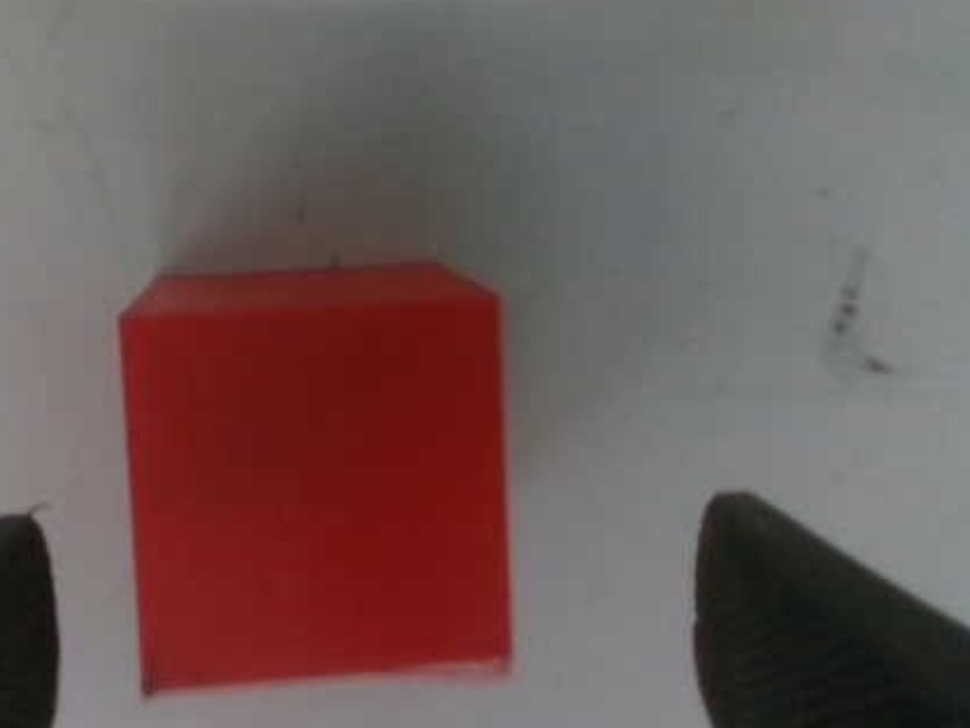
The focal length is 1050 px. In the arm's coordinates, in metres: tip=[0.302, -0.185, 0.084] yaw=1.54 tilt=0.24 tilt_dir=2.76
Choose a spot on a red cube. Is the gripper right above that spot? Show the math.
Red cube: at (310, 475)
Spot straight below the gripper: (377, 531)
Gap right in the image ≈ -0.007 m
Gap up in the image ≈ 0.008 m
Image right, in the arm's axes = (cos(yaw), sin(yaw)) = (cos(1.54), sin(1.54)) = (0.031, 1.000)
Image up, in the arm's axes = (-sin(yaw), cos(yaw)) = (-1.000, 0.031)
Move = gap right × image right + gap up × image up = -0.007 × (0.031, 1.000) + 0.008 × (-1.000, 0.031) = (-0.008, -0.007) m
Target = tip + move = (0.302, -0.185) + (-0.008, -0.007) = (0.294, -0.192) m
Distance to move = √((-0.008)² + (-0.007)²) = 0.011 m
Lined up (within 0.02 m)? 0.011 < 0.02, so yes
